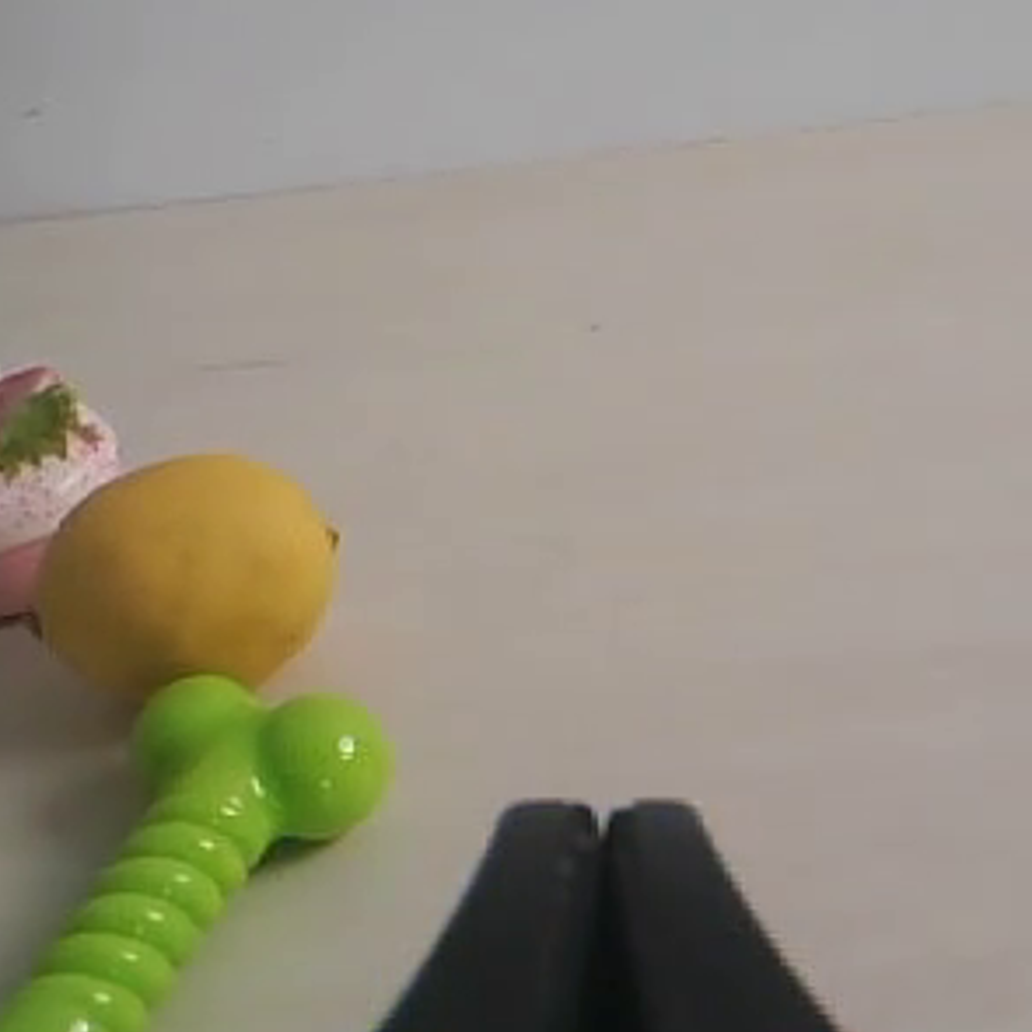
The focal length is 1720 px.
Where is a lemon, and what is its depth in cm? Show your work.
Pixel: (190, 568)
Edges: (40, 577), (334, 577)
Size in pixels = 334 - 40 = 294 px
Physical size ~ 6.6 cm
Distance from the camera = focal length * physical size / size in pixels = 1720 * 6.6 / 294 = 38.6 cm
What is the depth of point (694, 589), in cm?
44.4
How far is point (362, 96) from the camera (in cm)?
66.3
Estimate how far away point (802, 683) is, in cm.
41.0
